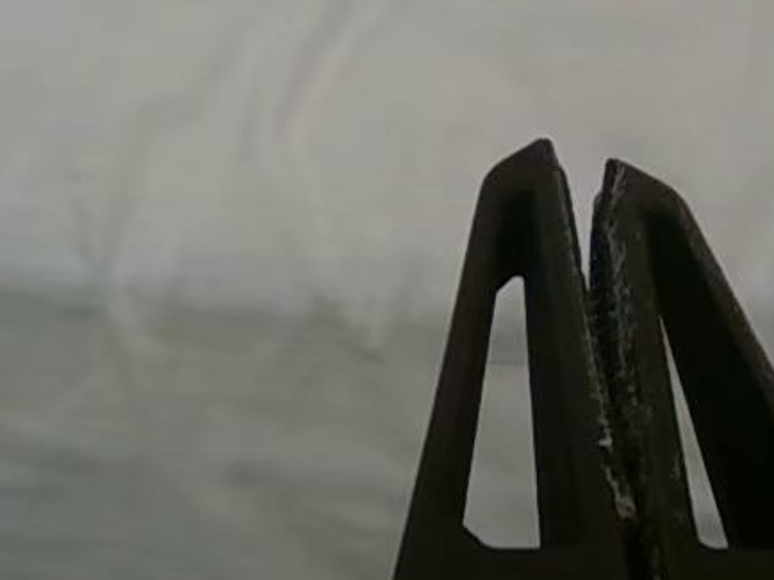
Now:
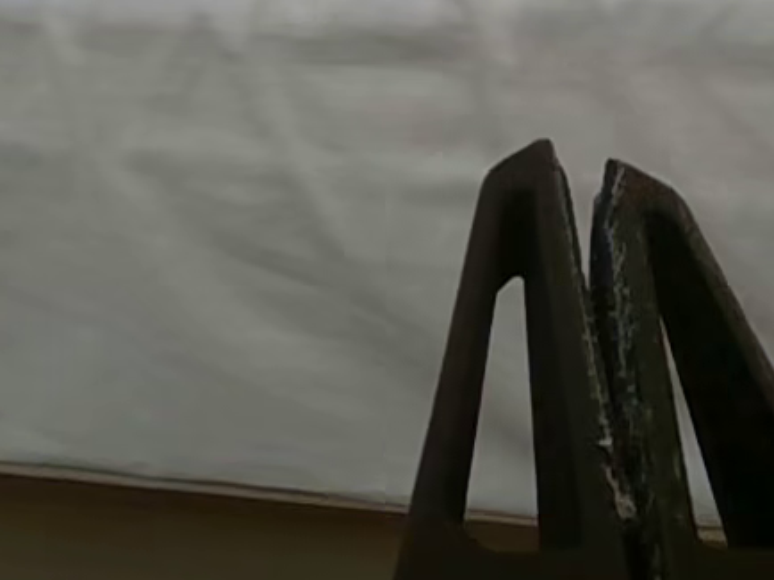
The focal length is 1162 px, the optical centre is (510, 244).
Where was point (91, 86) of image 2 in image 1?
[170, 383]
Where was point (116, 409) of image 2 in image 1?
out of view
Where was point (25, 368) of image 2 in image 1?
out of view
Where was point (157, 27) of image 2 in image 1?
[264, 314]
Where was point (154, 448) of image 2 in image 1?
out of view
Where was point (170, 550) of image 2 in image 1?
out of view
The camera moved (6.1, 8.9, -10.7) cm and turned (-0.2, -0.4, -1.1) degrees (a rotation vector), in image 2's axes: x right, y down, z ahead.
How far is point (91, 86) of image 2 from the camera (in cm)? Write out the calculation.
Same point in image 1: (170, 383)
Lens distortion: small
Without the rotation = (170, 383) rotated by (0.2, 0.4, 1.1) degrees = (176, 372)
Parallax in y = 372 - 86 = 286 px
Pixels from centre = 372 - 244 = 128 px
Depth = (focal length × move down - pixels from centre × move ahead) / parallax = (1162 × 8.9 - 128 × (-10.7)) / 286 = (10341.8 - (-1369.6)) / 286 = 11711.4 / 286 = 40.9 cm
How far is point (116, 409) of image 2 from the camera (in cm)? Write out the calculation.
Same point in image 1: out of view, so can't triangulate
Depth ≈ 49.3 cm
